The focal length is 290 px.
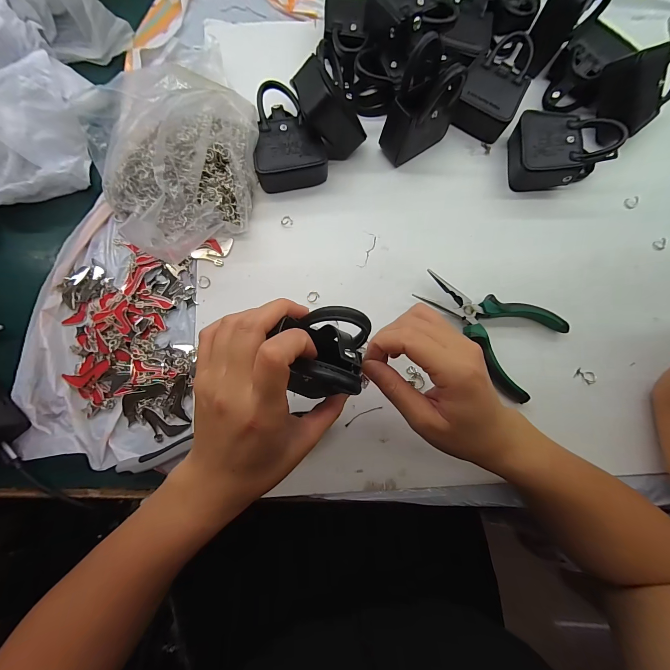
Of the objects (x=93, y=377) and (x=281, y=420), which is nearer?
(x=281, y=420)

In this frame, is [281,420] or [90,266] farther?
[90,266]

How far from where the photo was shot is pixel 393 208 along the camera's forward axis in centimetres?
34.2

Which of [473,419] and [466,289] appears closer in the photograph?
[473,419]

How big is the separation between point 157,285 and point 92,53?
31.8 centimetres

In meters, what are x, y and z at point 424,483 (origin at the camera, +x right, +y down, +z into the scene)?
(0.088, 0.146, 0.290)

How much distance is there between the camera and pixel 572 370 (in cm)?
31.2

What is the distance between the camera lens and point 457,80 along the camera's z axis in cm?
27.9

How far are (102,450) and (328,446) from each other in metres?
0.217

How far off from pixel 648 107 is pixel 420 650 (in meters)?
0.922

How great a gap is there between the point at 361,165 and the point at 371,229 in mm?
82

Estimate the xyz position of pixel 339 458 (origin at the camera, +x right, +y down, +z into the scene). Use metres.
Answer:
(0.004, 0.122, 0.292)

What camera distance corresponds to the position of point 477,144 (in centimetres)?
35.5

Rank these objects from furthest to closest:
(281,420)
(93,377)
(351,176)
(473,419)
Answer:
(351,176) > (93,377) > (473,419) > (281,420)

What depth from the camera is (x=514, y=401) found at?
0.987ft

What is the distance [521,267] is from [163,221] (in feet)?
1.319

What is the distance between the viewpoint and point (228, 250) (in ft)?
1.067

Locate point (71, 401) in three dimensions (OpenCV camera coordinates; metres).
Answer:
(-0.254, 0.064, 0.285)

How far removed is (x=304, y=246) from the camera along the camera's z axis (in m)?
0.328

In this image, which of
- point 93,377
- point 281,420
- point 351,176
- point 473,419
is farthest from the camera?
point 351,176

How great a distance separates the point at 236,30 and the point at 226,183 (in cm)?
23.1

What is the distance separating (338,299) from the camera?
317mm

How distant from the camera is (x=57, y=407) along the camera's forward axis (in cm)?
28.2
